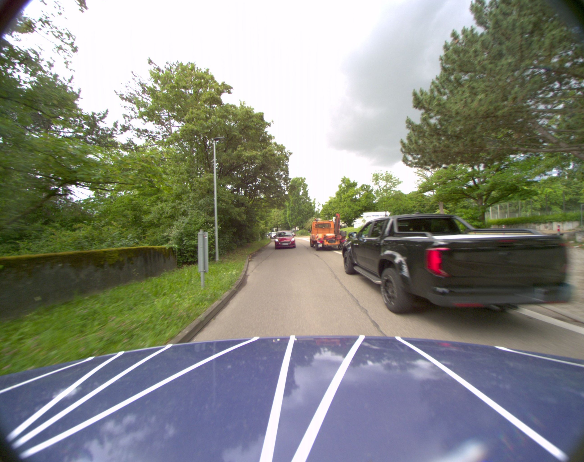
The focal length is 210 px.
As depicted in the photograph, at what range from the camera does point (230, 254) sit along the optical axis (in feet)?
45.3

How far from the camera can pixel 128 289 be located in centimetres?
541

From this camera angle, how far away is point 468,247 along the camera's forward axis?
2.56m

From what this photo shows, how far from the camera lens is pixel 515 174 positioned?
67.4 feet

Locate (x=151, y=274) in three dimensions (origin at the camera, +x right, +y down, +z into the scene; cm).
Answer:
(-456, 133, 659)

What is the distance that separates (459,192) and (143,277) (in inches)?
1347

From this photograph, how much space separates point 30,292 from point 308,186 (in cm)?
6599

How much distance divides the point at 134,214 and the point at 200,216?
10.0m

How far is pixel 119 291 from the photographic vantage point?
5.30m

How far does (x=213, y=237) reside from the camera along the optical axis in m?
9.81

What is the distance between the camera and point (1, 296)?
320 cm

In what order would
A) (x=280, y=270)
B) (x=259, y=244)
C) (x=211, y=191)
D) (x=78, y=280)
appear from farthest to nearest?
(x=259, y=244), (x=211, y=191), (x=280, y=270), (x=78, y=280)

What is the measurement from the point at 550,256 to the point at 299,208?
160 ft

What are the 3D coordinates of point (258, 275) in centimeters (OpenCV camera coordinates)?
(-135, 165, 810)

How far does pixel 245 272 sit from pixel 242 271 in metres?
0.14

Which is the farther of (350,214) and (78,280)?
(350,214)

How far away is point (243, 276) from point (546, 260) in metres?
7.03

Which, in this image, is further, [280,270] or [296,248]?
[296,248]

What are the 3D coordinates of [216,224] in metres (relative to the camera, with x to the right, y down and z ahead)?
(-4.21, -0.48, 11.33)

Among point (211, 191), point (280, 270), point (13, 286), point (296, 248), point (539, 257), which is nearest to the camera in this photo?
point (539, 257)

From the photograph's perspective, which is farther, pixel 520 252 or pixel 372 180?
pixel 372 180

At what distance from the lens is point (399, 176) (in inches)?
1530

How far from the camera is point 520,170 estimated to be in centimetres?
2202
